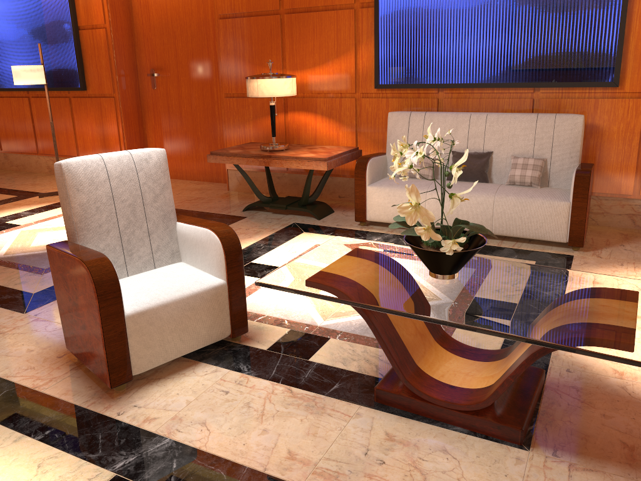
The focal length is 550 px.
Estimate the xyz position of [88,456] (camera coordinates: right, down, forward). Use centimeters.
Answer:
(-85, 87, 203)

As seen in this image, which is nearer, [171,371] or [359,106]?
[171,371]

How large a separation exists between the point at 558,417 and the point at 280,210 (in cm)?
359

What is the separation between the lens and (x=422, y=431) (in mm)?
2111

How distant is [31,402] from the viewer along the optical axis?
7.78 feet

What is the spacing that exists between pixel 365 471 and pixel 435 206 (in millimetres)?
2780

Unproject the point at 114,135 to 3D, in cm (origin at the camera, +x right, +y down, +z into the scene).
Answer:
(-255, -103, 688)

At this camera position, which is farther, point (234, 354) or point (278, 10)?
point (278, 10)

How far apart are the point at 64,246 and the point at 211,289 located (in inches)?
27.5

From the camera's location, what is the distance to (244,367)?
8.51 feet

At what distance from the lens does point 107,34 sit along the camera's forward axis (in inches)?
258

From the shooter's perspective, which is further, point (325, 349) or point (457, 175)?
point (325, 349)

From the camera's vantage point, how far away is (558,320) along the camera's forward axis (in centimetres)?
190

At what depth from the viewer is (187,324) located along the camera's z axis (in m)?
2.57

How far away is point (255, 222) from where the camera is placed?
5.03m

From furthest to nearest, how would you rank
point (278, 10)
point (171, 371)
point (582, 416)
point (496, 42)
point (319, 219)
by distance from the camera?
1. point (278, 10)
2. point (319, 219)
3. point (496, 42)
4. point (171, 371)
5. point (582, 416)

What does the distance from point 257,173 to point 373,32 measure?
1.97 metres

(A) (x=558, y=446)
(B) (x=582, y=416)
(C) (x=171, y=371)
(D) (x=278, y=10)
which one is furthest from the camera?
(D) (x=278, y=10)

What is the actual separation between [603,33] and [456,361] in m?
3.10

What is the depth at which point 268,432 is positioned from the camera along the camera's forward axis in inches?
84.0

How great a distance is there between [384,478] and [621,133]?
3610 millimetres

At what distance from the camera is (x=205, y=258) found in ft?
9.14

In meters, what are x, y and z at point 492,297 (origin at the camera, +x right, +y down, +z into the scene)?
(0.65, 0.30, 2.10)
